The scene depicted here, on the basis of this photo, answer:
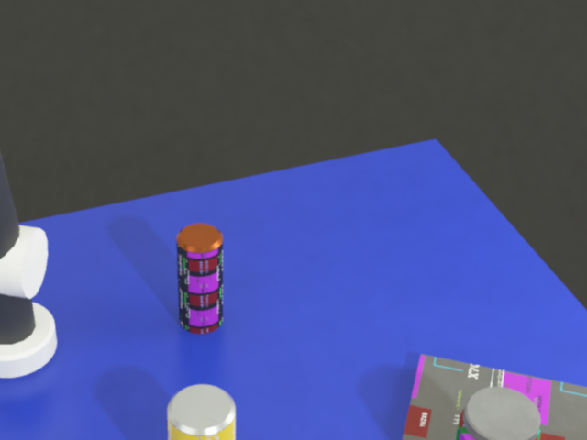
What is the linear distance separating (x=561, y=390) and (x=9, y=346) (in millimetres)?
625

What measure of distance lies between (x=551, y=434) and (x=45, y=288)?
0.63m

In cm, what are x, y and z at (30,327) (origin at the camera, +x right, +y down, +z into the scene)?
(-29.9, 12.3, 125.9)

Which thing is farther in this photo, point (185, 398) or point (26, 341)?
point (26, 341)

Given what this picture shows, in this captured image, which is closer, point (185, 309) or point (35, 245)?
point (35, 245)

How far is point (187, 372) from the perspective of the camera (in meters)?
1.28

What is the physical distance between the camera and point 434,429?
119.9cm

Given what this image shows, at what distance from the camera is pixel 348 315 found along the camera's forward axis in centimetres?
136.4

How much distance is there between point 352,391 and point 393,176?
0.43 meters

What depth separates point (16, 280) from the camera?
117.4 cm

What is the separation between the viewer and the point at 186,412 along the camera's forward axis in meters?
1.07

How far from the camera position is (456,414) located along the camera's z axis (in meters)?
1.22

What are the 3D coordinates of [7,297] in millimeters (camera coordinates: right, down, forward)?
(-312, 85, 1210)

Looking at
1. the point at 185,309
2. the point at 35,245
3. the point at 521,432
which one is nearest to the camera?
the point at 521,432

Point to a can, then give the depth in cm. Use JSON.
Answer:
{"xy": [200, 278], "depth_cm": 126.8}

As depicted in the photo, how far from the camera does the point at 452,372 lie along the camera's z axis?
126.7 cm

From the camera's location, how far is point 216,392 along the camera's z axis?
42.91 inches

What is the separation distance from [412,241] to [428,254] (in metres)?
0.03
